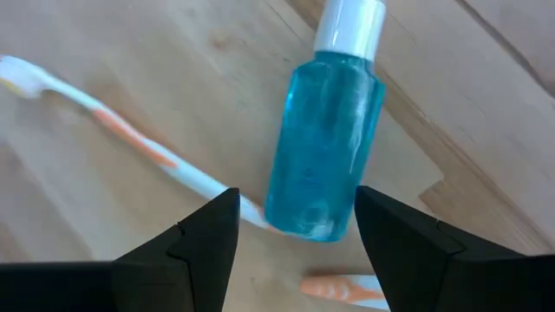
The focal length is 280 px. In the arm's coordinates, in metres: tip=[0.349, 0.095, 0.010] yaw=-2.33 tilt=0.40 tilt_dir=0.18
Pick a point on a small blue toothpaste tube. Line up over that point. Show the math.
Small blue toothpaste tube: pixel (323, 138)
Spot straight below the gripper: (303, 200)
Error right in the picture ≈ 0.008 m
Error up in the picture ≈ 0.024 m
Picture right, in the arm's axes = (cos(yaw), sin(yaw)) = (cos(-2.33), sin(-2.33)) = (-0.688, -0.725)
Picture up, in the arm's axes = (-sin(yaw), cos(yaw)) = (0.725, -0.688)
Move = error right · picture right + error up · picture up = 0.008 · (-0.688, -0.725) + 0.024 · (0.725, -0.688) = (0.012, -0.022) m
New position = tip + move = (0.349, 0.095) + (0.012, -0.022) = (0.361, 0.073) m
Length of the move = √(0.012² + (-0.022)²) = 0.025 m
Lined up already (within 0.02 m)? 0.025 ≥ 0.02, so no
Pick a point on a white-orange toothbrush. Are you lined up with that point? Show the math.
White-orange toothbrush: pixel (139, 143)
Spot straight below the gripper: (303, 200)
Error right in the picture ≈ -0.089 m
Error up in the picture ≈ 0.019 m
Picture right, in the arm's axes = (cos(yaw), sin(yaw)) = (cos(-2.33), sin(-2.33)) = (-0.688, -0.725)
Picture up, in the arm's axes = (-sin(yaw), cos(yaw)) = (0.725, -0.688)
Move = error right · picture right + error up · picture up = -0.089 · (-0.688, -0.725) + 0.019 · (0.725, -0.688) = (0.075, 0.051) m
New position = tip + move = (0.349, 0.095) + (0.075, 0.051) = (0.424, 0.146) m
Length of the move = √(0.075² + 0.051²) = 0.091 m
Lined up (within 0.02 m)? 0.091 ≥ 0.02, so no
